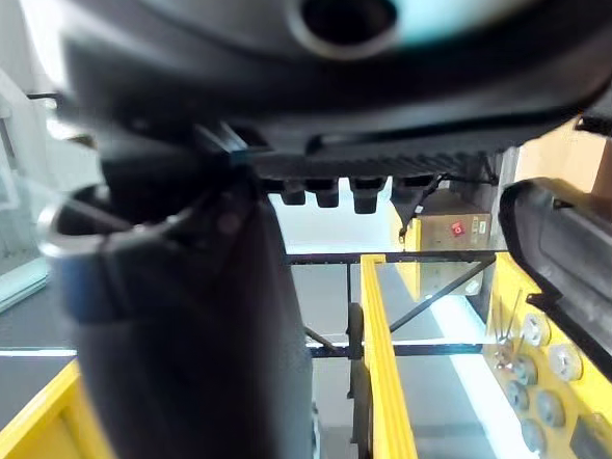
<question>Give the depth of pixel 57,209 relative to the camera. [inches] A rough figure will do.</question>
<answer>~2 in</answer>
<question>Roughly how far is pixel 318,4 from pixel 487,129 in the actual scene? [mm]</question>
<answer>~40 mm</answer>
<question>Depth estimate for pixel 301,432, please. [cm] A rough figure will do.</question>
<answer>~8 cm</answer>
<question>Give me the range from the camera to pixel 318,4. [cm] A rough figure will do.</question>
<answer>~4 cm</answer>
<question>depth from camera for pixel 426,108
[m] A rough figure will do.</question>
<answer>~0.06 m</answer>
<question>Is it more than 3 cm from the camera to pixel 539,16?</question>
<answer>yes</answer>
